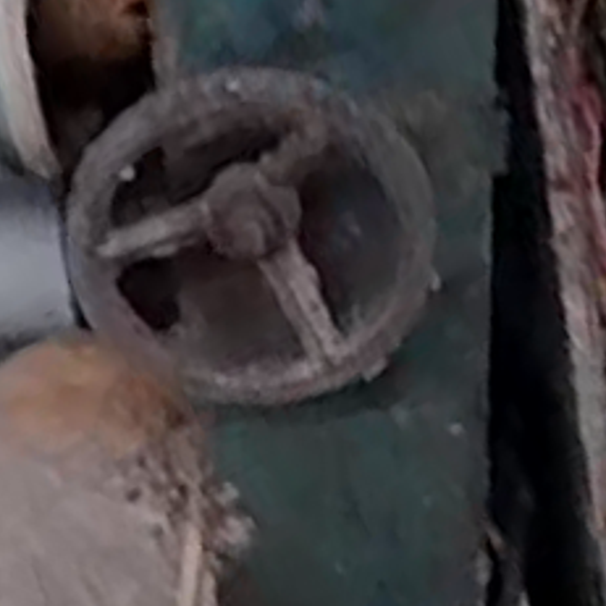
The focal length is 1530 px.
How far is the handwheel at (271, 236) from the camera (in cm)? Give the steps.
Opposite edges: (64, 236), (435, 236)
Real span ≈ 17.0 cm
Span in the image = 435 − 64 = 371 px
Distance from the camera = focal length × real span ÷ span in the image = 1530 × 17.0 ÷ 371 = 70.1 cm
